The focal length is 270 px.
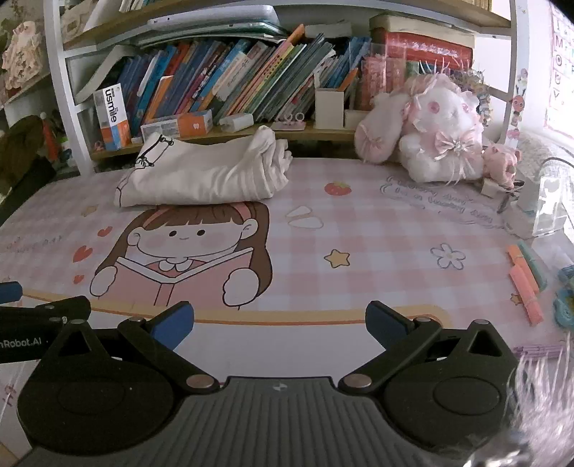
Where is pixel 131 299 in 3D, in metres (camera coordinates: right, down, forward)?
(-0.144, 0.058, 0.229)

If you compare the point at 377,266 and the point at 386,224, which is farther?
the point at 386,224

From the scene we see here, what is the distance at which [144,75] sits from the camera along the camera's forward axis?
1.456ft

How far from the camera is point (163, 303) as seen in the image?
0.23 m

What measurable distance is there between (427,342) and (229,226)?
265 mm

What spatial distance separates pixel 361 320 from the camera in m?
0.20

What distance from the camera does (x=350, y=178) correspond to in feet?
1.26

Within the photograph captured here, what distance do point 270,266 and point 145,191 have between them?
205mm

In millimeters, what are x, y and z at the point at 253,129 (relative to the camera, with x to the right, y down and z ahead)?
(-49, -207, 476)

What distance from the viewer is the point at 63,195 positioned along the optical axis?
1.432 feet

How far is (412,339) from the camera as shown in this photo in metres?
0.07

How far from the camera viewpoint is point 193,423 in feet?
0.14

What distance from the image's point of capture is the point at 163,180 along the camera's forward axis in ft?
1.07

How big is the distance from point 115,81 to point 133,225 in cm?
41.3

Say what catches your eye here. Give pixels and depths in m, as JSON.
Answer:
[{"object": "pink plush rabbit", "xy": [434, 133], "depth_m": 0.325}]

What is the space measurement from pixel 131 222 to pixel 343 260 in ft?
0.92

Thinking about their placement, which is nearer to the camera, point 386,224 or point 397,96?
point 386,224

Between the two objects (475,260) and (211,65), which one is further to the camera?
(211,65)
